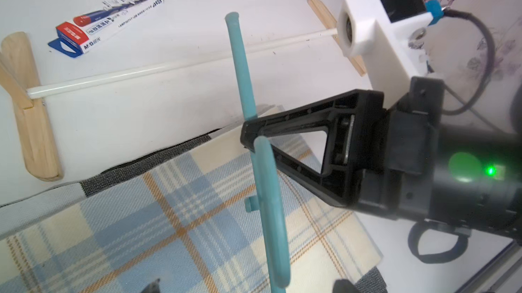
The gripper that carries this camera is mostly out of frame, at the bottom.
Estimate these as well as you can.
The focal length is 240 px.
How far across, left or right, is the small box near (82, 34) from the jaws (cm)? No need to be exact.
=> 26 centimeters left.
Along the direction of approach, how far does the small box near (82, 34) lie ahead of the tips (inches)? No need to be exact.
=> 13 inches.
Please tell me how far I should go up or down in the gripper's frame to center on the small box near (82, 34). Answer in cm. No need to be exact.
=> 8 centimeters up.
